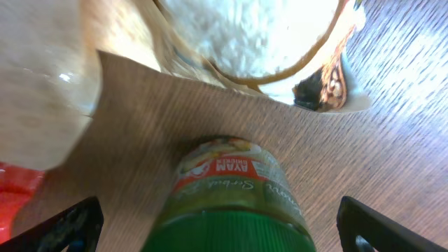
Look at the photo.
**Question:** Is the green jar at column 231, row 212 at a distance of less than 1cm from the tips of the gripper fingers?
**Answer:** nope

